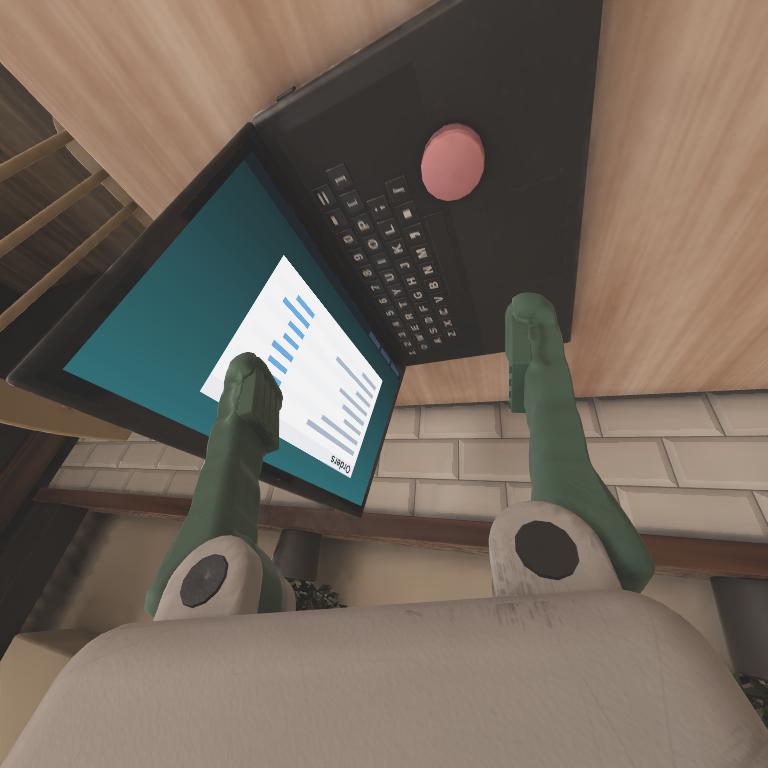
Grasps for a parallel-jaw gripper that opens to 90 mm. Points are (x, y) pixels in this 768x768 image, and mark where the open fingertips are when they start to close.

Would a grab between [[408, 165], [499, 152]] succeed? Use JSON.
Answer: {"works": true}

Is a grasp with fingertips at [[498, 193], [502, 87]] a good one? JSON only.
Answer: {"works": false, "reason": "slips"}

